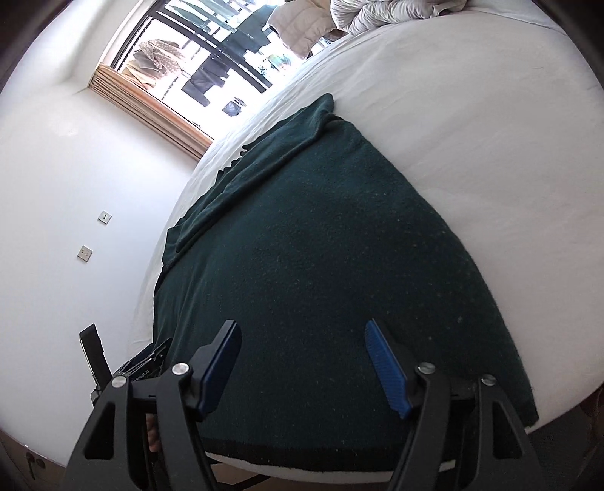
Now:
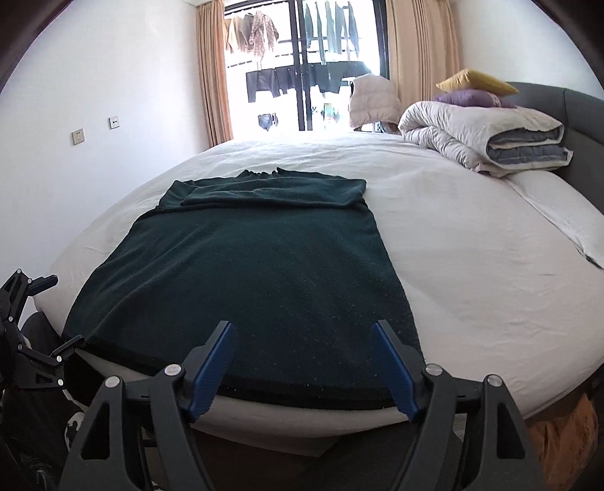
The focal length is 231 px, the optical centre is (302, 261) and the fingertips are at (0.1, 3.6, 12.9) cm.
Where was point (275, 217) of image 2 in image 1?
[250, 206]
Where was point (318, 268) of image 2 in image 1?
[307, 250]
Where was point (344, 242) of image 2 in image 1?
[329, 185]
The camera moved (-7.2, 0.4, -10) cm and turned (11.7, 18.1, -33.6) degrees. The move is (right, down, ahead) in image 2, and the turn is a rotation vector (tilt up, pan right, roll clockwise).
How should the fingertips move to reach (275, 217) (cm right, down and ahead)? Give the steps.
Match in image 1: (250, 206)
Lens distortion: small
Corrected for the turn = (250, 206) rotated by (-11.7, -18.1, 33.6) degrees = (203, 206)
Shift in x = 203 − 275 = -72 px
Pixels from centre = 203 − 302 = -99 px
Depth = (focal length × move right − pixels from centre × move ahead) ÷ shift = (231 × (-7.2) − (-99) × (-10)) ÷ (-72) = (-1663.2 − 990) ÷ (-72) = -2653.2 ÷ (-72) = 36.8 cm
Right of the camera ≈ -4.5 cm
Down from the camera ≈ -7.0 cm
From the fingertips = (right, down, depth) − fingertips = (-4.5, -7.0, 36.8) − (0.1, 3.6, 12.9) = (-4.6, -10.6, 23.9) cm
If I closed now, would that point be between the fingertips? no
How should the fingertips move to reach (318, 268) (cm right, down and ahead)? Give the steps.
Match in image 1: (307, 250)
Lens distortion: small
Corrected for the turn = (307, 250) rotated by (-11.7, -18.1, 33.6) degrees = (227, 279)
Shift in x = 227 − 318 = -91 px
Pixels from centre = 227 − 302 = -75 px
Depth = (focal length × move right − pixels from centre × move ahead) ÷ shift = (231 × (-7.2) − (-75) × (-10)) ÷ (-91) = (-1663.2 − 750) ÷ (-91) = -2413.2 ÷ (-91) = 26.5 cm
Right of the camera = (x − centre x) × depth ÷ focal length = (318 − 302) × 26.5 ÷ 231 = 1.8 cm
Down from the camera = (y − centre y) × depth ÷ focal length = (268 − 261) × 26.5 ÷ 231 = 0.8 cm
From the fingertips = (right, down, depth) − fingertips = (1.8, 0.8, 26.5) − (0.1, 3.6, 12.9) = (1.7, -2.8, 13.6) cm
If I closed now, would that point be between the fingertips? no
